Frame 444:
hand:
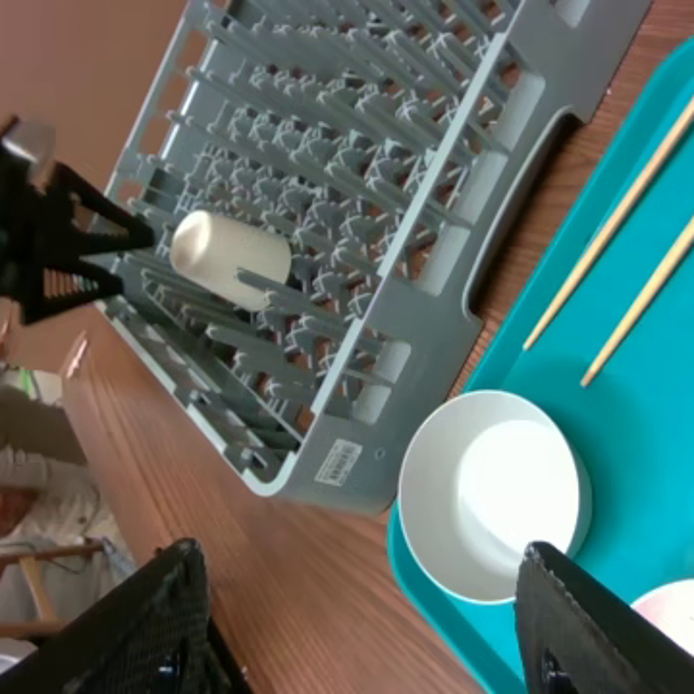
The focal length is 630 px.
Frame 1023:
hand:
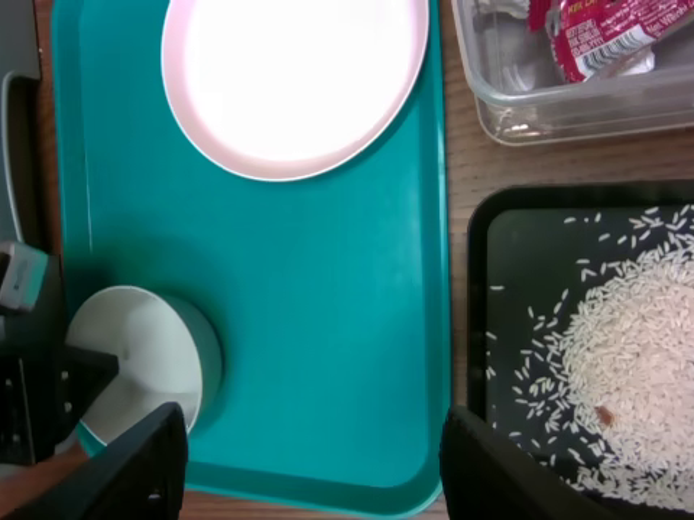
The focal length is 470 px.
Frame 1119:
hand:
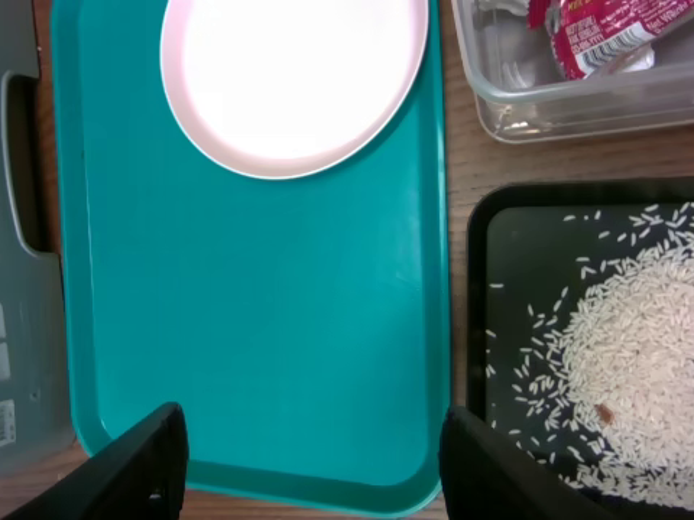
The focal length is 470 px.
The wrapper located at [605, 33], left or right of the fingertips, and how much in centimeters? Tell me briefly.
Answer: Maybe 13.5cm right.
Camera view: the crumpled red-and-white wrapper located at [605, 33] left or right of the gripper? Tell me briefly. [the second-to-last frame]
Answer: Right, as far as I can tell.
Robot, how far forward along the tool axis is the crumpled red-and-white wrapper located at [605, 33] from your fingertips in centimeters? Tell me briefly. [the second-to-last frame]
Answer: 16.9cm more.
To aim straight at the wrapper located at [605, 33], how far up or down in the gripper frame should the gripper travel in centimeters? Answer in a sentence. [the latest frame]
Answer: It's 7.6cm up.
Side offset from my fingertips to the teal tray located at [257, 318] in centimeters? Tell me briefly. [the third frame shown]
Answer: Probably 4.0cm left.
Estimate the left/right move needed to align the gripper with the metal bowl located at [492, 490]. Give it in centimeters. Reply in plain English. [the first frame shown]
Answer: 8.5cm right to line up with the metal bowl located at [492, 490].
